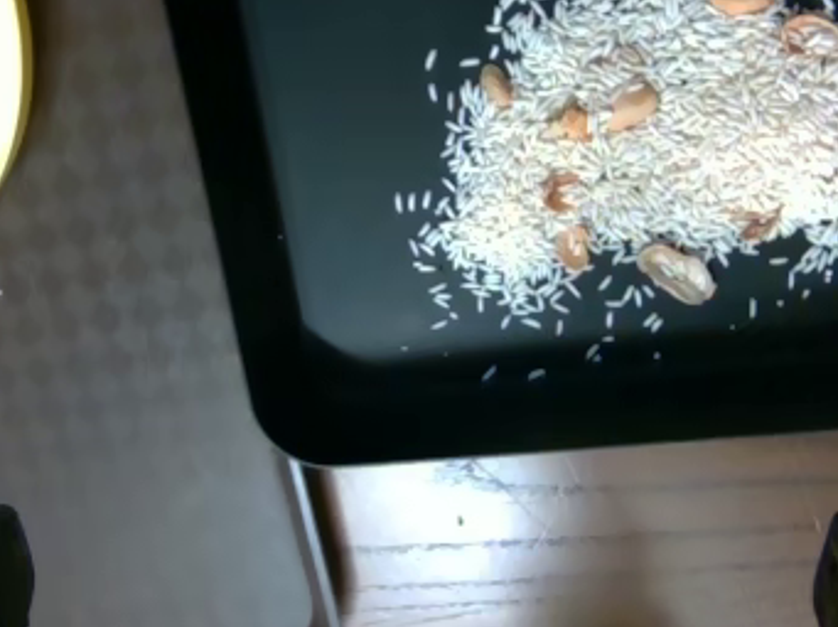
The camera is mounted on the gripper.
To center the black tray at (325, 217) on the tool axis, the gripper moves 3.3 cm left and 2.7 cm down.
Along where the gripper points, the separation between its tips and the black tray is 20.2 cm.
